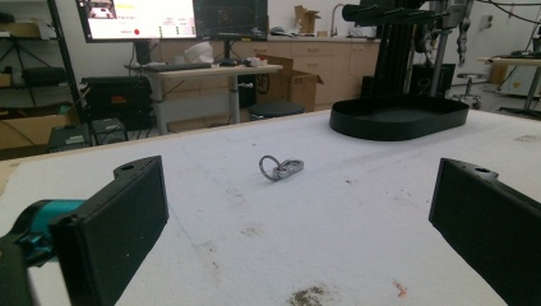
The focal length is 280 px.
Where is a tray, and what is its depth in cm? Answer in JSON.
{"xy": [357, 124], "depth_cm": 41.7}
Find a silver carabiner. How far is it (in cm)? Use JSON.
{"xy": [286, 168], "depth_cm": 31.1}
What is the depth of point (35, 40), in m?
2.32
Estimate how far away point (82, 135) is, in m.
1.37
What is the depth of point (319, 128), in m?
0.47
